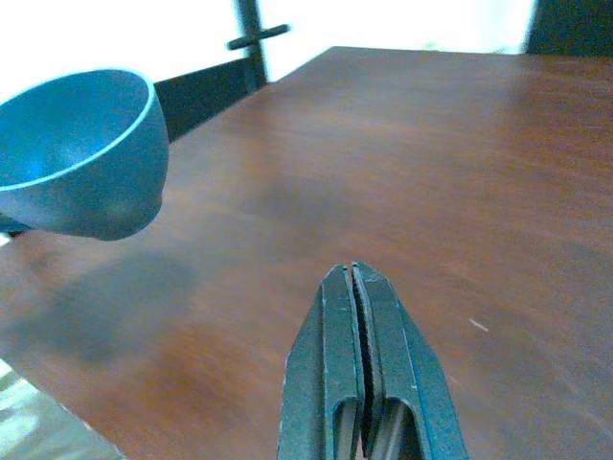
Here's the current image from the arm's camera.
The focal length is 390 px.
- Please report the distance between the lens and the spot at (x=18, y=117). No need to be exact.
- 222 millimetres
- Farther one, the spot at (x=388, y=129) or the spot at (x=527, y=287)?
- the spot at (x=388, y=129)
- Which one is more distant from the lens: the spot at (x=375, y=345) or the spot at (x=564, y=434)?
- the spot at (x=564, y=434)
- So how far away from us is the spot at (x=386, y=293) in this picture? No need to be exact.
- 87 millimetres
